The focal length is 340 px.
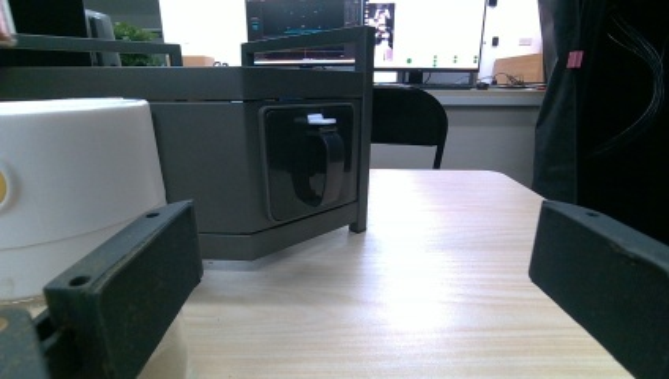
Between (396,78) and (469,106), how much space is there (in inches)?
18.79

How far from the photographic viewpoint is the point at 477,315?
0.19 meters

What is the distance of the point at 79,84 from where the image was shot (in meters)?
0.19

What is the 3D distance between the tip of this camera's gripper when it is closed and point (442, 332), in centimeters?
10.4

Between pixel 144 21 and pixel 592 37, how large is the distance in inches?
153.89

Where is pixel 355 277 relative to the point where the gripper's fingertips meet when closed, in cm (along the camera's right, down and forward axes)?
(0.6, 4.9, 11.4)

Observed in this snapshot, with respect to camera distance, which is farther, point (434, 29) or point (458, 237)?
point (434, 29)

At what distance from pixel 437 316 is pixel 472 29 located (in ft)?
6.14

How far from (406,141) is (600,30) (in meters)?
0.78

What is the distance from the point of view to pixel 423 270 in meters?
0.24

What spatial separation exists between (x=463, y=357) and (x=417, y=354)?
0.02m

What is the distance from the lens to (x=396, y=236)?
0.961ft

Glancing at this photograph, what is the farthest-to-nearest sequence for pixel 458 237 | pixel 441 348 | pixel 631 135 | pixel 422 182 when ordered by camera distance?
pixel 631 135 > pixel 422 182 > pixel 458 237 > pixel 441 348

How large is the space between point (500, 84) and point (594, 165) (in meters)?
0.77

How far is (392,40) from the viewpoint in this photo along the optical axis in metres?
1.77

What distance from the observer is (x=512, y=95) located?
1.56m

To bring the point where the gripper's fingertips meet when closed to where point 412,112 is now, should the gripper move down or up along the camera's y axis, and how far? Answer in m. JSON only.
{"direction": "up", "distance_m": 0.233}

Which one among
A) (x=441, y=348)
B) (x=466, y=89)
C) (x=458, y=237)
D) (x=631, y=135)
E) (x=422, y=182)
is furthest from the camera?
(x=466, y=89)

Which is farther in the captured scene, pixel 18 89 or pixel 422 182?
pixel 422 182

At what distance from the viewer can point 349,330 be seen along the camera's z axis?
176 mm

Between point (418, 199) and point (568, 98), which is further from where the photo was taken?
point (568, 98)

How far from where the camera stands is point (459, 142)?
5.440 ft

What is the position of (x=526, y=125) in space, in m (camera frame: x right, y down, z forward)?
(0.905, -0.305, 1.596)

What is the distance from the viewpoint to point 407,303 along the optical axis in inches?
7.84

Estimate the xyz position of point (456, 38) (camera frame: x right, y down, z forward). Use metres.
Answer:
(0.629, -0.771, 1.730)

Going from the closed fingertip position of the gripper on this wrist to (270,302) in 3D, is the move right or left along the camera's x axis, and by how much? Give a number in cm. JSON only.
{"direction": "left", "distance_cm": 4.5}

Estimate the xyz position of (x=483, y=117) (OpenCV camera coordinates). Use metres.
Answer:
(0.711, -0.344, 1.611)
